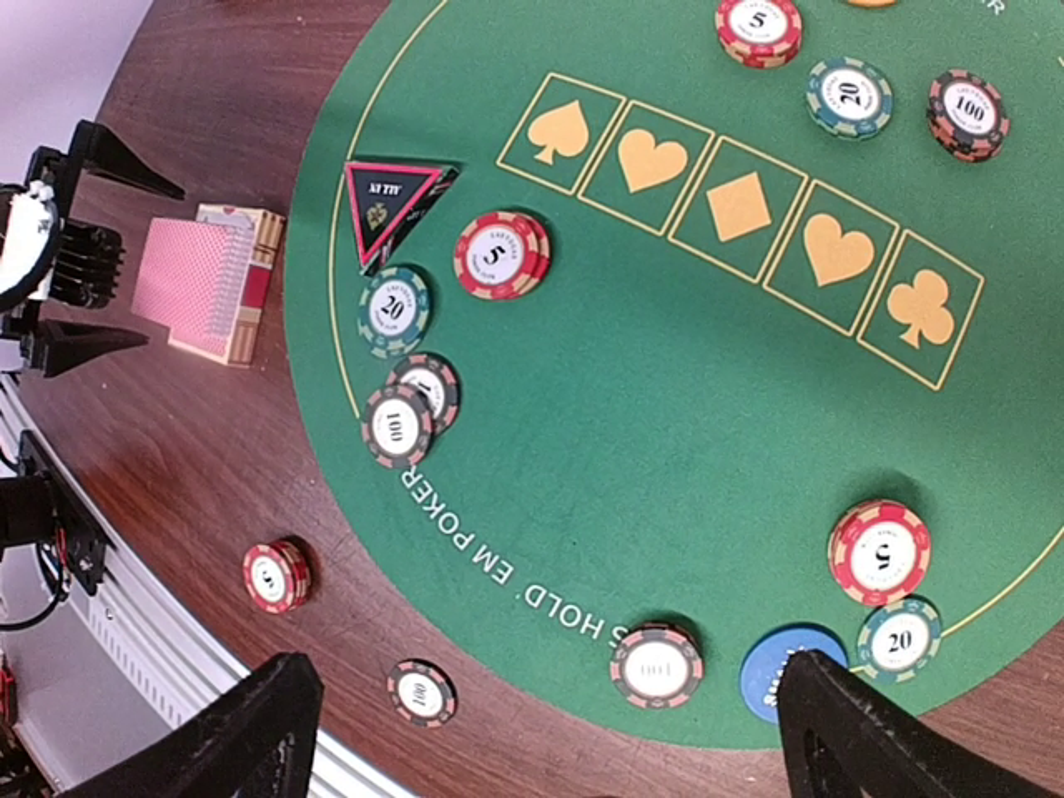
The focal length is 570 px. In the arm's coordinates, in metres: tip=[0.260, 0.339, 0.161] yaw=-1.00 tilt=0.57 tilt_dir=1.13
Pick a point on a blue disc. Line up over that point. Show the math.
Blue disc: pixel (762, 665)
Going straight down, the gripper lands at: (658, 542)
Gap right in the picture ≈ 0.047 m
Gap up in the picture ≈ -0.056 m
Picture right, in the arm's axes = (cos(yaw), sin(yaw)) = (cos(-1.00), sin(-1.00)) = (0.540, -0.841)
Picture up, in the arm's axes = (-sin(yaw), cos(yaw)) = (0.841, 0.540)
Move = gap right × picture right + gap up × picture up = 0.047 × (0.540, -0.841) + (-0.056) × (0.841, 0.540) = (-0.022, -0.070) m
Target = tip + move = (0.260, 0.339) + (-0.022, -0.070) = (0.238, 0.269) m
Distance to move = √((-0.022)² + (-0.070)²) = 0.073 m
Already lined up (within 0.02 m)? 0.073 ≥ 0.02, so no
